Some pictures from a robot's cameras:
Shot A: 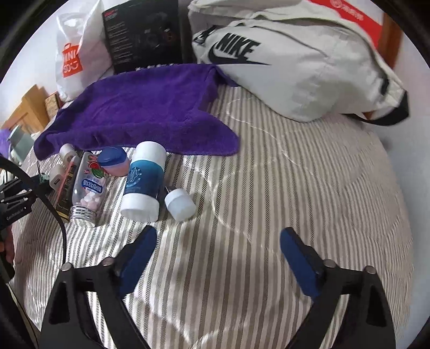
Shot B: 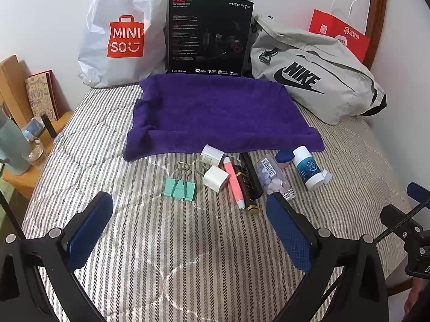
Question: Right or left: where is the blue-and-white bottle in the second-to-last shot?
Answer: left

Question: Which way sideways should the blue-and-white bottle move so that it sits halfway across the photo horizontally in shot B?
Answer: left

